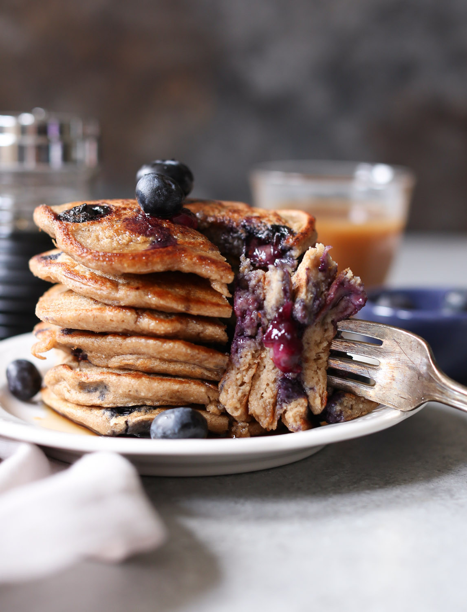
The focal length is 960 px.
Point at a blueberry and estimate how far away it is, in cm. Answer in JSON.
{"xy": [179, 424], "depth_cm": 28.8}
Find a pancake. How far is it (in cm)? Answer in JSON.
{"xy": [134, 287], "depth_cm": 29.7}
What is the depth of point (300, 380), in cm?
30.7
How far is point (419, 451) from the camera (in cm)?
32.2
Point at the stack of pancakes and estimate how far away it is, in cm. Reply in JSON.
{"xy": [179, 312], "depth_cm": 30.6}
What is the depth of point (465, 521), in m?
0.276
